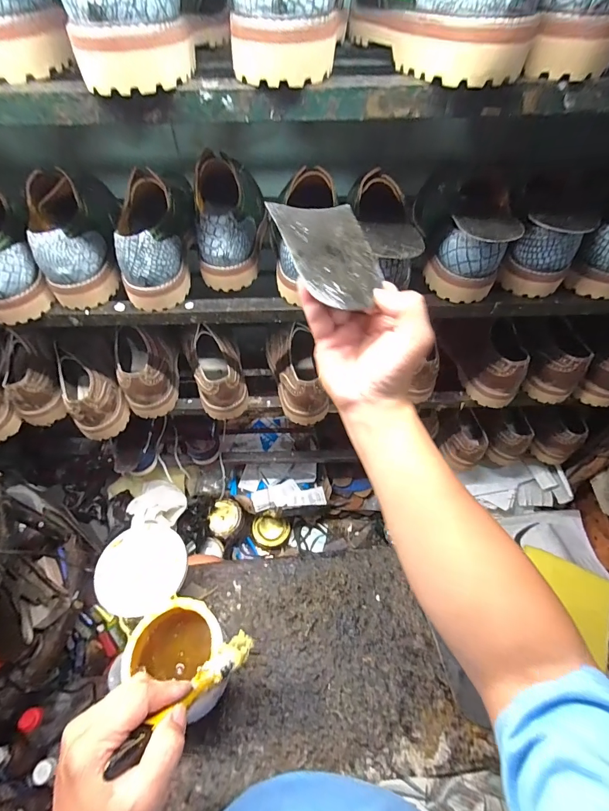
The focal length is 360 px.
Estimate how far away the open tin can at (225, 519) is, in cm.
99.5
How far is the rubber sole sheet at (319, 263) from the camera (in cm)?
30.9
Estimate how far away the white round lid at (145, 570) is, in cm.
45.8
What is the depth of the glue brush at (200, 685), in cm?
31.6
